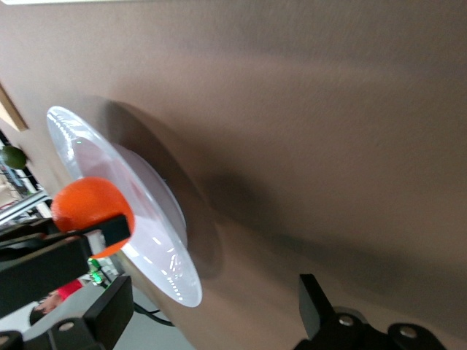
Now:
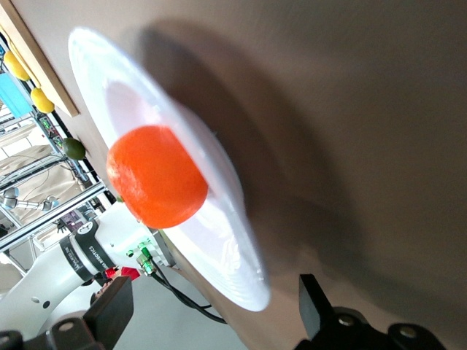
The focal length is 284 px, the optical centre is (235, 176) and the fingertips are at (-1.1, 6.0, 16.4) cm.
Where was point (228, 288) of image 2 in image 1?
[173, 291]
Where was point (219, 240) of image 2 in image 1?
[167, 254]
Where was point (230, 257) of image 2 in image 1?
[176, 267]
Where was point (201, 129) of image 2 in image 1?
[151, 175]
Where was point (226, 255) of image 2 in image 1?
[173, 266]
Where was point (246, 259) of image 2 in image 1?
[185, 269]
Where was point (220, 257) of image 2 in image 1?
[167, 267]
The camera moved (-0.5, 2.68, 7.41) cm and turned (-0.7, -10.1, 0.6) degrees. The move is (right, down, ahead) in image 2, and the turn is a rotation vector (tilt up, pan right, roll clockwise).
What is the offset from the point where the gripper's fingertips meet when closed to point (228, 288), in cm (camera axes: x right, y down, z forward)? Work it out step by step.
Match in image 1: (173, 291)
Lens distortion: small
With the camera's turn undone = (173, 291) rotated by (0.7, 10.1, -0.6) degrees = (225, 285)
Disparity in x = 225 - 228 = -3 px, too small to triangulate
Depth by eye ≈ 21.9 cm
Right of the camera = (x - centre x) × depth / focal length = (228 - 235) × 21.9 / 284 = -0.5 cm
Down from the camera = (y - centre y) × depth / focal length = (288 - 176) × 21.9 / 284 = 8.6 cm
Offset = (right, down, depth) - fingertips = (-0.5, 8.6, 21.9) - (-1.1, 6.0, 16.4) = (0.6, 2.6, 5.5) cm
Would the fingertips close on that exact spot? no
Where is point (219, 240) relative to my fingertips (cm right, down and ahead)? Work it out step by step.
Match in image 1: (167, 254)
Lens distortion: small
With the camera's turn undone = (167, 254) rotated by (0.7, 10.1, -0.6) degrees = (219, 249)
Disparity in y = 249 - 240 = 9 px, too small to triangulate
Depth by eye ≈ 22.3 cm
Right of the camera = (x - centre x) × depth / focal length = (219 - 235) × 22.3 / 284 = -1.3 cm
Down from the camera = (y - centre y) × depth / focal length = (240 - 176) × 22.3 / 284 = 5.0 cm
Offset = (right, down, depth) - fingertips = (-1.3, 5.0, 22.3) - (-1.1, 6.0, 16.4) = (-0.2, -1.0, 5.9) cm
Would the fingertips close on that exact spot? no
